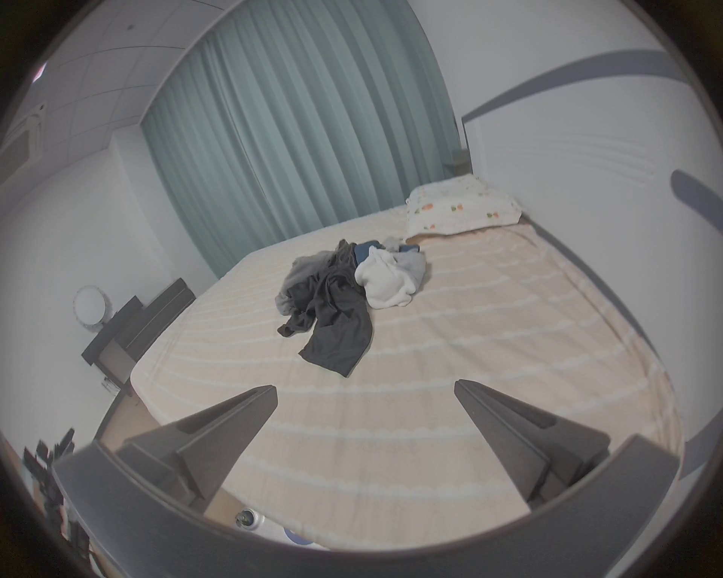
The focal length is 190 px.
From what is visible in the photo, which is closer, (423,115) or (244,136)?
(423,115)

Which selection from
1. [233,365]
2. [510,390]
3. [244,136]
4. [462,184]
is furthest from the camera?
[244,136]

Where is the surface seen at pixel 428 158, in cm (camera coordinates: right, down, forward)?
(52.5, -101.4, 129.6)

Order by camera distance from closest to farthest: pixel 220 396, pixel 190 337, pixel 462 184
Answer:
pixel 220 396
pixel 190 337
pixel 462 184

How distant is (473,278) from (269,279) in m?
0.879

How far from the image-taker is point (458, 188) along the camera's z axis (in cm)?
80.0

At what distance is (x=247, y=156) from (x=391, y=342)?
202.1 centimetres

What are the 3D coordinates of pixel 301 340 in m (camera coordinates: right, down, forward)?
(-0.149, 0.129, 0.471)

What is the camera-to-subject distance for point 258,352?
19.29 inches

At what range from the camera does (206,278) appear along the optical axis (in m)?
2.430

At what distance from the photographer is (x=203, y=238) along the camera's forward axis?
7.029 ft

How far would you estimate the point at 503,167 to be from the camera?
57.7 centimetres

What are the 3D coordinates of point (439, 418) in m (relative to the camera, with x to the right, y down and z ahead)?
(0.110, 0.181, 0.231)

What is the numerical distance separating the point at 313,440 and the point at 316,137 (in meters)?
1.762

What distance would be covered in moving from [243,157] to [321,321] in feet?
6.230

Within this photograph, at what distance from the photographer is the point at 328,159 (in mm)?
1356

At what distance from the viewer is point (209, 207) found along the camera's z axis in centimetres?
182.6

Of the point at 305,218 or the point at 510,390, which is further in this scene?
the point at 305,218

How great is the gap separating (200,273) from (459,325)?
10.618ft

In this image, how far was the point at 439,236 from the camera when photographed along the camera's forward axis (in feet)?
2.168

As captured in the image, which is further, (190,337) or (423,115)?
(423,115)

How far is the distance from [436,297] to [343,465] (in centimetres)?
37.5

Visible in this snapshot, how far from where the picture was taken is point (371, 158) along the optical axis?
130.8cm
